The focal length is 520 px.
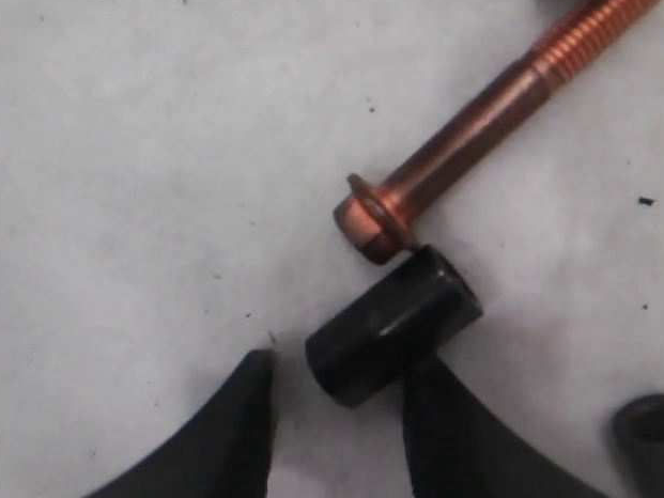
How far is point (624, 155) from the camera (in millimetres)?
105

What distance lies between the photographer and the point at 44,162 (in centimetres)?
11.6

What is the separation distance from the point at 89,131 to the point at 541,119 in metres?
0.095

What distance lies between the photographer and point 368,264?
117 millimetres

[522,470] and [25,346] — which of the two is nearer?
[522,470]

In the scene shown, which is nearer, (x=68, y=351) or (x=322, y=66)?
(x=322, y=66)

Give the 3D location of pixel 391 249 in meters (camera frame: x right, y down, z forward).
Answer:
(0.012, 0.000, 0.100)

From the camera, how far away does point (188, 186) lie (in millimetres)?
115

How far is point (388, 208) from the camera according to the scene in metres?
0.099

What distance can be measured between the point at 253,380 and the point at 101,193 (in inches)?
2.27

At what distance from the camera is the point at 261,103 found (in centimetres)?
10.8

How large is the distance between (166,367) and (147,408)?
0.53 inches

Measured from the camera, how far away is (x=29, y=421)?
139 mm

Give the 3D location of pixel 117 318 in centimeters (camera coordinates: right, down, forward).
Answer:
(-5.1, 1.7, 12.7)

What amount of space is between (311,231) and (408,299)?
2.8cm

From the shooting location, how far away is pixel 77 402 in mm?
136
